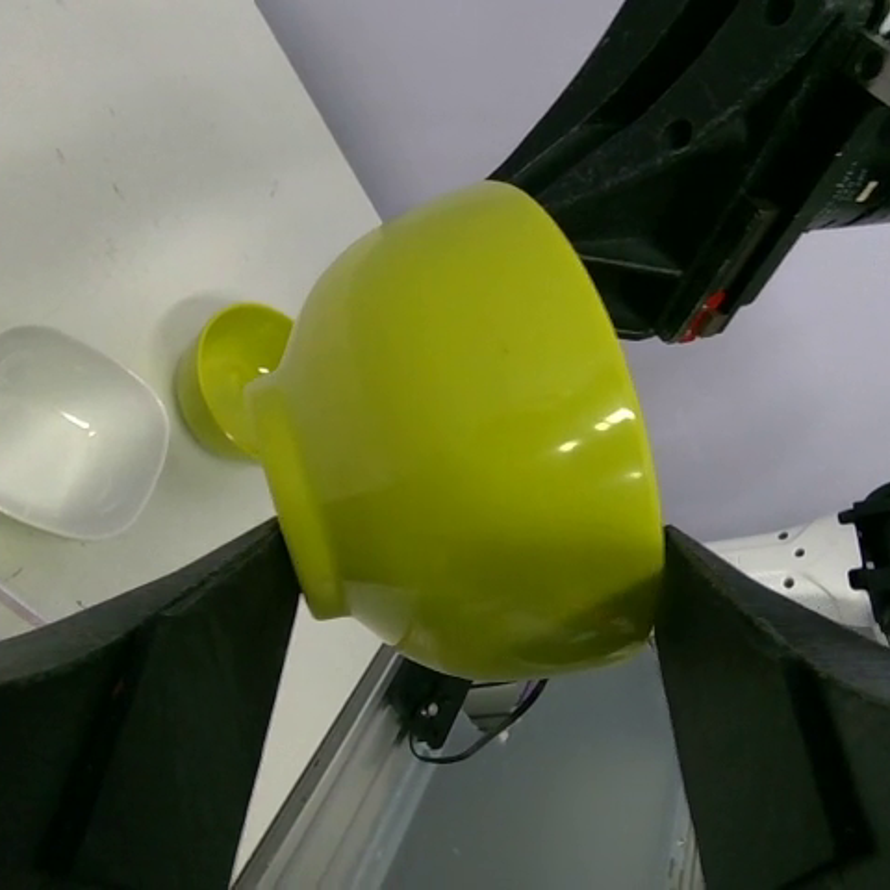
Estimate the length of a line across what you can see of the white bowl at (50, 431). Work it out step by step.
Actual size ≈ 9.6 cm
Edge pixels: (10, 516), (101, 352)
Apparent size = √((101 - 10)² + (516 - 352)²) = 188 px
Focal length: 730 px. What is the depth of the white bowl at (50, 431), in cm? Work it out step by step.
Distance from the camera = focal length × actual size / apparent size = 730 × 9.6 / 188 = 37.3 cm
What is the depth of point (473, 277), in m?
0.119
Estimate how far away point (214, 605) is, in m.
0.105
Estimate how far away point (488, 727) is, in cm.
63.5
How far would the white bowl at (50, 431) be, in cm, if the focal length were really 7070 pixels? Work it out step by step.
Distance from the camera = focal length × actual size / apparent size = 7070 × 9.6 / 188 = 361.0 cm
